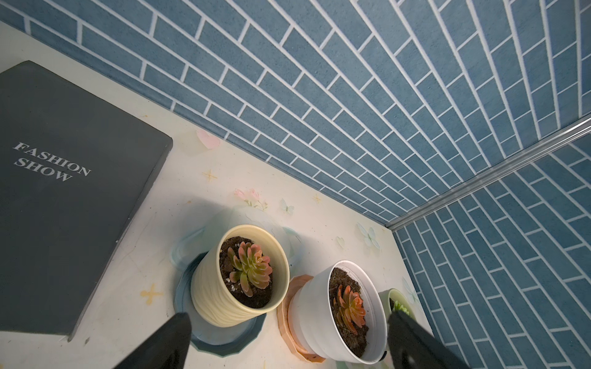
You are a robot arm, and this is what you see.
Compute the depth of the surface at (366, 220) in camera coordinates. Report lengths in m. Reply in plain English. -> The scene depth at the surface at (366, 220) is 0.795 m.
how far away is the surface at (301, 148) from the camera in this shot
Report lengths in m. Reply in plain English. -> The surface at (301, 148) is at a depth of 0.564 m.
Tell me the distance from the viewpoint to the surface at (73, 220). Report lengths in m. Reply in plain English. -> From the viewpoint of this photo, the surface at (73, 220) is 0.223 m away.
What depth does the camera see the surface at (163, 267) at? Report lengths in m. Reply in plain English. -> Judging by eye, the surface at (163, 267) is 0.284 m from the camera.
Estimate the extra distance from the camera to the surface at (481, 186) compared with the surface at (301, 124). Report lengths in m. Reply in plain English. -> The front-to-back separation from the surface at (301, 124) back to the surface at (481, 186) is 0.202 m.
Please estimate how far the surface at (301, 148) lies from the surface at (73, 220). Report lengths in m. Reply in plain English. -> The 3D distance between the surface at (301, 148) and the surface at (73, 220) comes to 0.455 m.
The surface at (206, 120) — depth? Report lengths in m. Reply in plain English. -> Looking through the camera, the surface at (206, 120) is about 0.492 m away.
